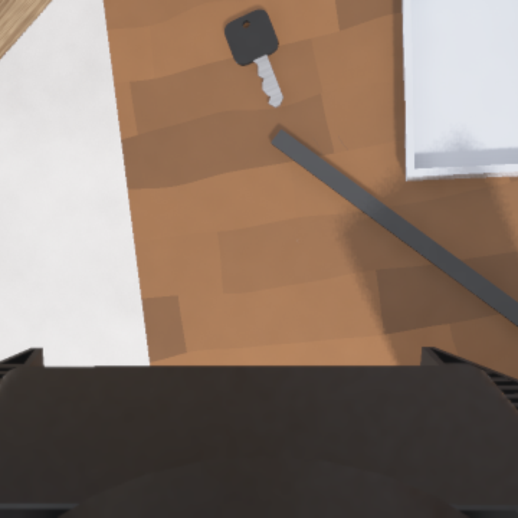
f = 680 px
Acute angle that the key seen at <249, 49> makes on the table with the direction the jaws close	70 deg
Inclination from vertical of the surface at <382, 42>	90 deg
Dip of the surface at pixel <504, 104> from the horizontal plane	0 deg
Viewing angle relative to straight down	10 deg
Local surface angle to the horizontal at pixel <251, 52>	1 deg
